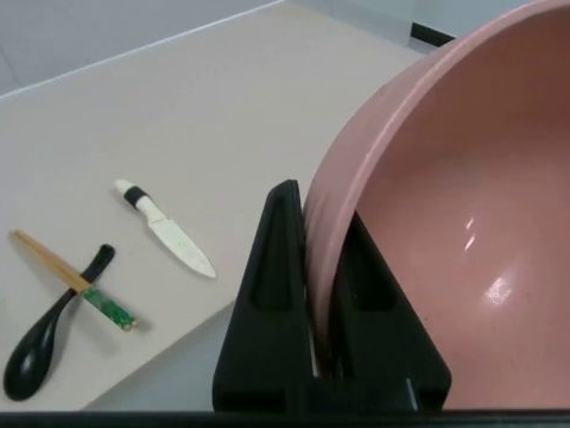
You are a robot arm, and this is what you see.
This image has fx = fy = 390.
> What is the distance between the camera and the point at (120,197)?
0.51 m
> Can you estimate how far the chopstick at pixel (51,258) is from the white knife at pixel (165,228)?
0.13 m
> Tell me how far into the scene the chopstick at pixel (51,258) sits, measured from the camera.
0.43 m
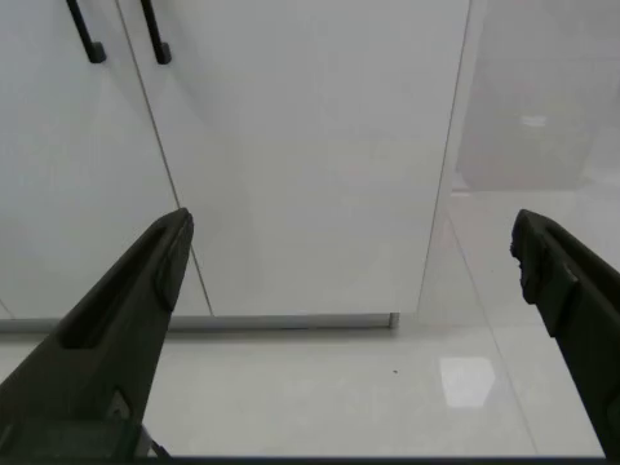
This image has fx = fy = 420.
> What is the distance between the camera and the point at (146,190)?
0.63 m
> Can you estimate how far the cabinet doors at pixel (301,142) is from the point at (580,142)?
1.04 m
> Tell me how far into the scene the point at (382,44) sits, measured from the camera.
0.48 m
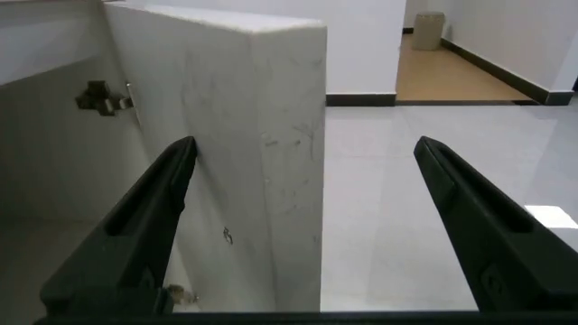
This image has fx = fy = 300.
> What is the distance between the camera and the point at (461,183)?
0.10 m
> Can you estimate how far the point at (461,183) is from the point at (427,147)?
0.02 m
> Tell me how far into the scene the point at (427,147) sits, measured from the camera.
0.11 m
